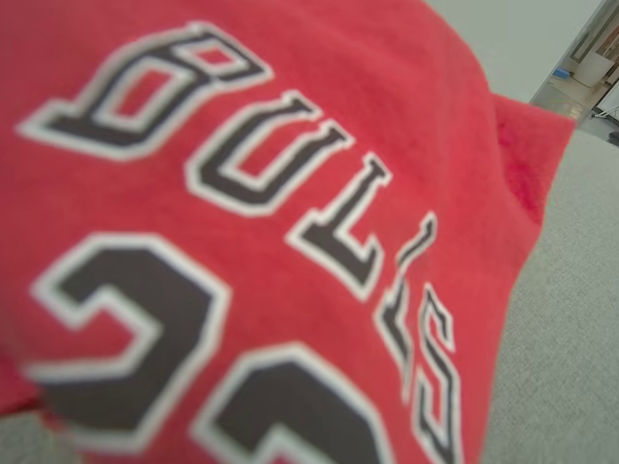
Prompt: Which of point x=543, y=289 and point x=525, y=408 is at the front, depth-wise?
Response: point x=525, y=408

Prompt: Going by depth from the camera, is point x=600, y=99 the nearer one relative to point x=542, y=361? Reply YES or NO.
Response: NO

Prompt: What depth would a depth sensor at the camera report for point x=605, y=110? (Unit: m) A rough figure will do. Just the number.
Response: 2.60

Prompt: Depth reading at point x=595, y=181? (Unit: m) A rough figure will do. Just the number.
Response: 0.38

